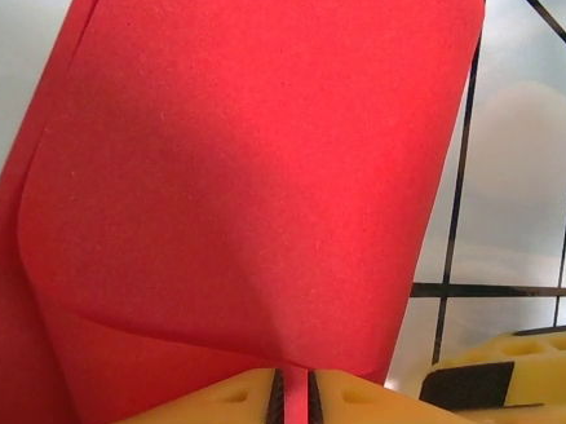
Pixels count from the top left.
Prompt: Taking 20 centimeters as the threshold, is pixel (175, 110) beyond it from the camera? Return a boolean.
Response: False

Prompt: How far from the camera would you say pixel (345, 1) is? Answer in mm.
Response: 103

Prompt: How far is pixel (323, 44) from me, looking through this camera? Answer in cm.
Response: 10.0

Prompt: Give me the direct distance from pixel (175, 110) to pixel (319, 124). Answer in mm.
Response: 32

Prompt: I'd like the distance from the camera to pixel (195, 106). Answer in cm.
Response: 8.4

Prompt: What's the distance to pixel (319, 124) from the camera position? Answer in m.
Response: 0.102

